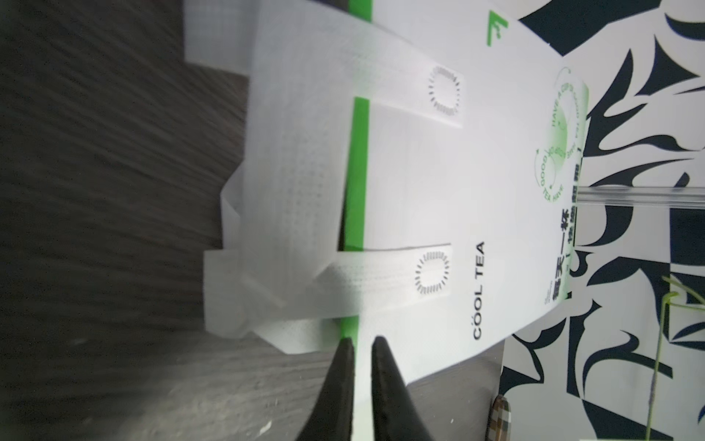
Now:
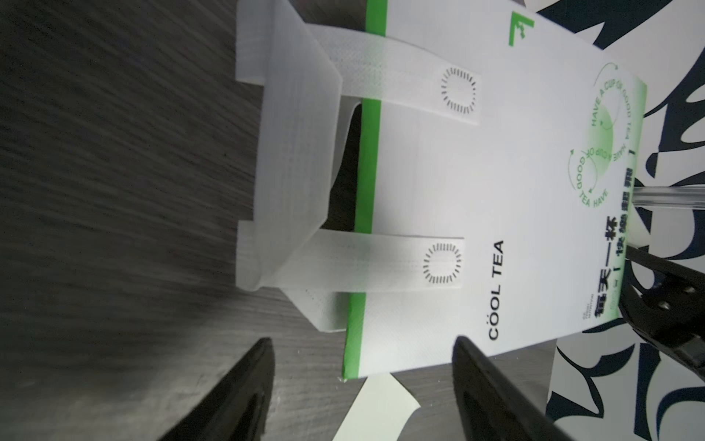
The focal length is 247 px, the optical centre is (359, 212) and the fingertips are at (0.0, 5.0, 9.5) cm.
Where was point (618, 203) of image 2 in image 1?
[570, 196]
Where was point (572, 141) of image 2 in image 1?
[537, 141]
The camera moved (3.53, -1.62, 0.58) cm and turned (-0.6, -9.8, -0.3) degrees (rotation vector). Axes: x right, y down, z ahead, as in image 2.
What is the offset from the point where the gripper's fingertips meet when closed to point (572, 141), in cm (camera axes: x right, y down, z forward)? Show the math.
In image 1: (537, 141)
Lens distortion: small
Corrected for the turn = (537, 141) rotated by (0.6, 9.8, 0.3) degrees = (612, 128)
Disparity in x = 612 - 572 = 40 px
Pixels from centre = 612 - 359 = 253 px
Depth = (focal length × move right - pixels from centre × move ahead) / disparity = (247 × 3.53 - 253 × 0.58) / 40 = (871.91 - 146.74) / 40 = 725.17 / 40 = 18.1 cm
Right of the camera ≈ 15.6 cm
Down from the camera ≈ -4.8 cm
From the fingertips = (right, down, depth) - fingertips = (15.6, -4.8, 18.1) - (0.0, 5.0, 9.5) = (15.6, -9.8, 8.6) cm
Would closing now pinch that exact spot? no
